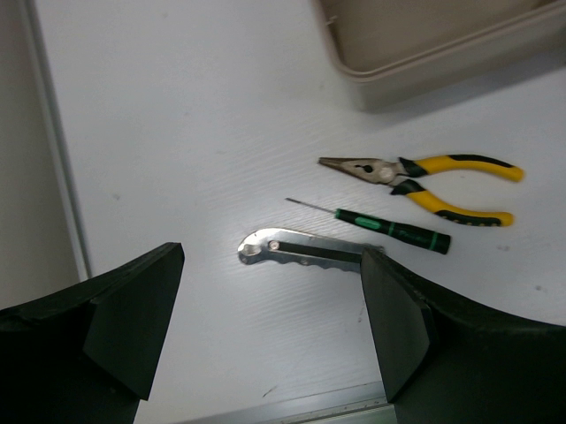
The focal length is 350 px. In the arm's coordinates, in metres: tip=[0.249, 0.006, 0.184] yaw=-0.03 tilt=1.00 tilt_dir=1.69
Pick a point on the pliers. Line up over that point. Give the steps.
Pliers: pixel (376, 171)
Where the gripper would land: (319, 251)
Error right in the picture ~ 0.051 m
Error up in the picture ~ 0.070 m
Picture right, in the arm's axes = (cos(yaw), sin(yaw)) = (cos(-0.03), sin(-0.03)) = (1.000, -0.030)
Picture up, in the arm's axes = (-sin(yaw), cos(yaw)) = (0.030, 1.000)
Move = error right * picture right + error up * picture up = 0.051 * (1.000, -0.030) + 0.070 * (0.030, 1.000) = (0.053, 0.068) m
Target = tip + move = (0.249, 0.006) + (0.053, 0.068) = (0.302, 0.074) m
Distance to move = sqrt(0.053**2 + 0.068**2) = 0.086 m
Lined up already (within 0.02 m)? 0.086 >= 0.02, so no
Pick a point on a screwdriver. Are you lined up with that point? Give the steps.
Screwdriver: pixel (421, 238)
Where the gripper would land: (319, 251)
Error right in the picture ~ 0.086 m
Error up in the picture ~ 0.012 m
Picture right, in the arm's axes = (cos(yaw), sin(yaw)) = (cos(-0.03), sin(-0.03)) = (1.000, -0.030)
Picture up, in the arm's axes = (-sin(yaw), cos(yaw)) = (0.030, 1.000)
Move = error right * picture right + error up * picture up = 0.086 * (1.000, -0.030) + 0.012 * (0.030, 1.000) = (0.086, 0.009) m
Target = tip + move = (0.249, 0.006) + (0.086, 0.009) = (0.335, 0.015) m
Distance to move = sqrt(0.086**2 + 0.009**2) = 0.086 m
Lined up (within 0.02 m)? 0.086 >= 0.02, so no
